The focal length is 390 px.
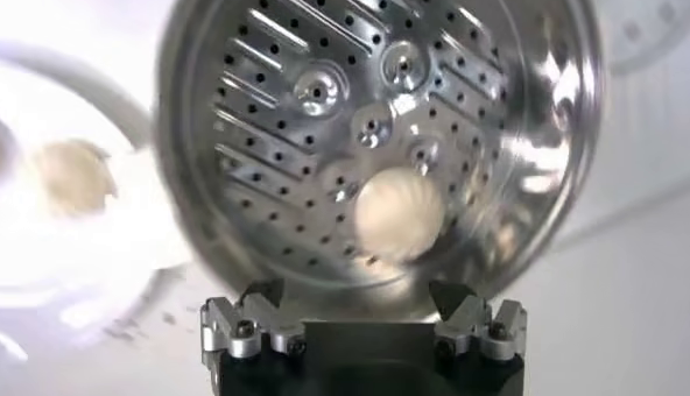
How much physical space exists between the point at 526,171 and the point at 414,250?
121mm

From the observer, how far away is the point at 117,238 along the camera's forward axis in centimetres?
42.4

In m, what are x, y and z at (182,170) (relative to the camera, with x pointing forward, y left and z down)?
(0.237, 0.100, -0.017)

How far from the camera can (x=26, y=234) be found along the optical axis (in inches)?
15.89

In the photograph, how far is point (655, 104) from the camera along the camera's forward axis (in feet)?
1.837

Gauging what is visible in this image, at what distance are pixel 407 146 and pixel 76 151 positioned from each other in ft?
1.085

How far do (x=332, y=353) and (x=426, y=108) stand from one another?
22.7 cm

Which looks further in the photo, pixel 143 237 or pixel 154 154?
pixel 143 237

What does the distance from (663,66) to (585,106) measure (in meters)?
0.398

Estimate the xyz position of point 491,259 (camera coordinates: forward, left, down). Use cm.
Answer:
(30.9, -11.6, 4.9)

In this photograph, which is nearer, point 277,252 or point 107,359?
point 277,252

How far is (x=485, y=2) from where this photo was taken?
300mm

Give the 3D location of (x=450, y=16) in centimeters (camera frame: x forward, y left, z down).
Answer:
(30.0, -8.2, -14.0)

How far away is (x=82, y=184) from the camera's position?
399mm

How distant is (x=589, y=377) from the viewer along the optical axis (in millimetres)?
684

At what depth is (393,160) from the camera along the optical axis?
323mm

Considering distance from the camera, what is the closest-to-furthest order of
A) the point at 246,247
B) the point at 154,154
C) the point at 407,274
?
1. the point at 154,154
2. the point at 246,247
3. the point at 407,274

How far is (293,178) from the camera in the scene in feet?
1.012

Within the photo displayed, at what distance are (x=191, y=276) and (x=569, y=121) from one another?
421 millimetres

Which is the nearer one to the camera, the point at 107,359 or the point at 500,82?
the point at 500,82

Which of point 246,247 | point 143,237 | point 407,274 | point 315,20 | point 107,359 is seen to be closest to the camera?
point 143,237

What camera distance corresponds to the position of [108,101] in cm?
38.9

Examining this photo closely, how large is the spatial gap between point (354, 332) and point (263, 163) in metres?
0.174
